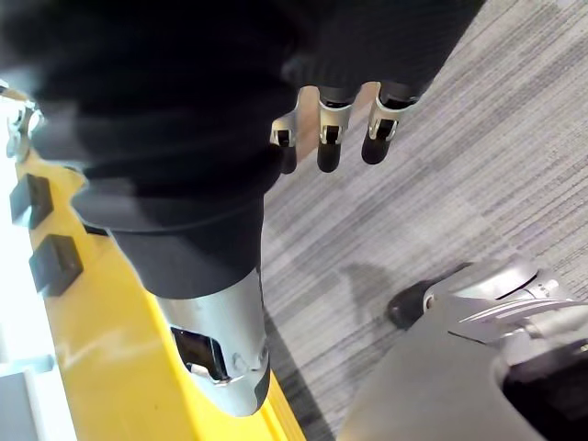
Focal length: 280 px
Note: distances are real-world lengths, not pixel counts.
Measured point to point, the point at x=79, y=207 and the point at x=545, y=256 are 65.4 cm apart.
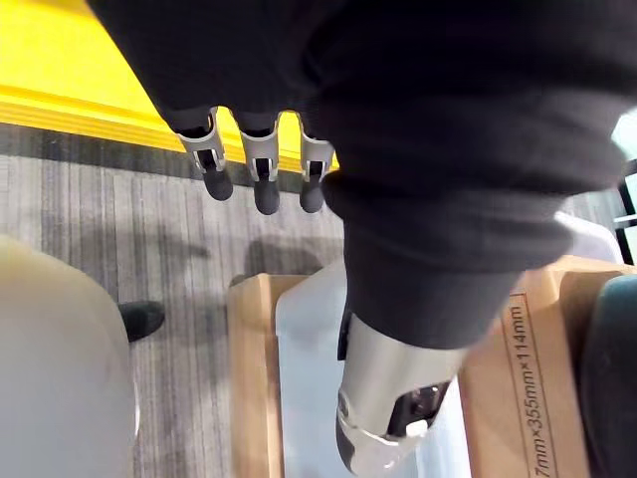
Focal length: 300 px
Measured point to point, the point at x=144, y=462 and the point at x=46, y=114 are 51.6 cm apart.
